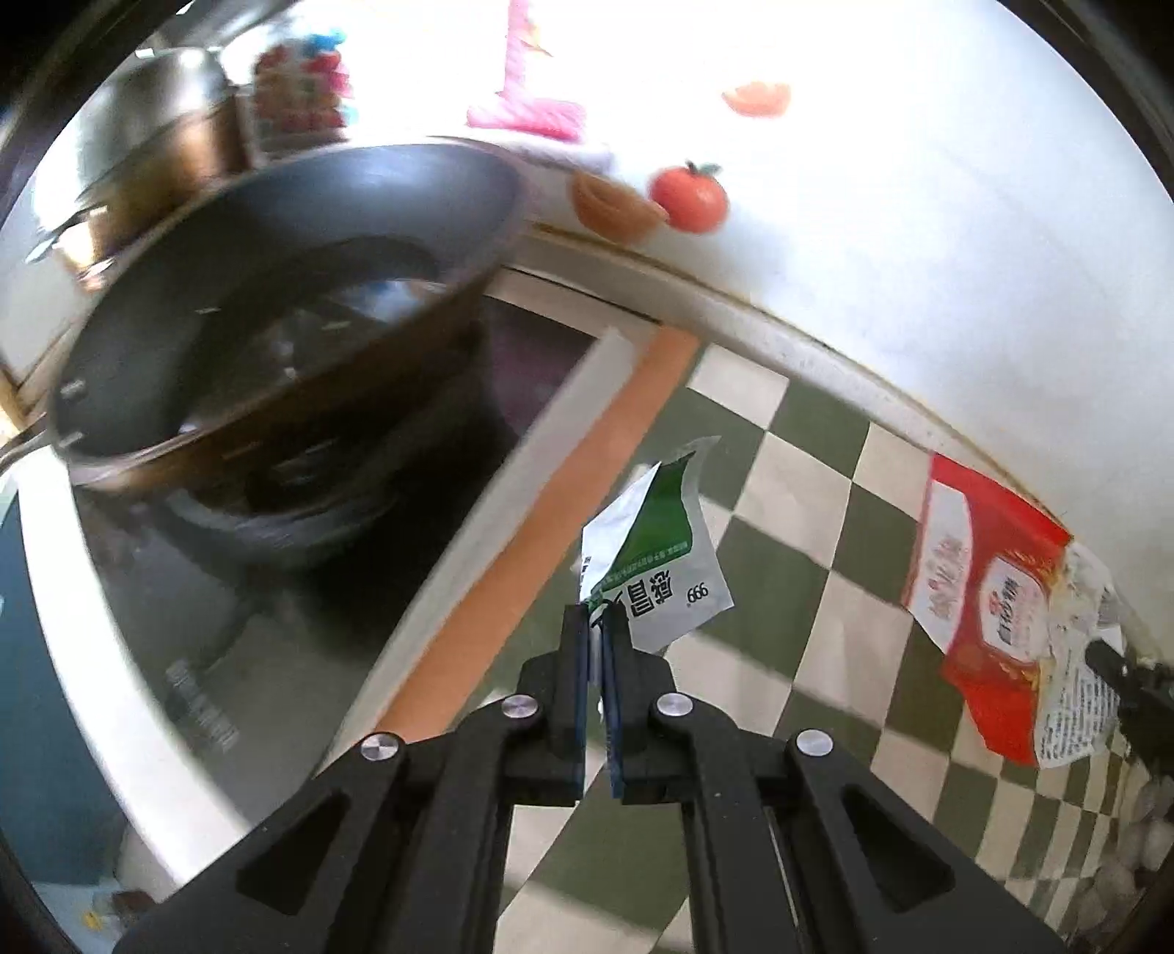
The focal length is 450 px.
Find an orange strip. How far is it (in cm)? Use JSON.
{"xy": [558, 544], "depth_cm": 28.1}
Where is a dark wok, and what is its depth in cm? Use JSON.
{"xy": [294, 309], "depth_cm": 29.5}
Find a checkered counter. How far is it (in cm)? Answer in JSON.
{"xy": [800, 588], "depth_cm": 28.0}
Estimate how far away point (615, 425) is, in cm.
33.1
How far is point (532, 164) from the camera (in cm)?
31.1
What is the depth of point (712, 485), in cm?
31.4
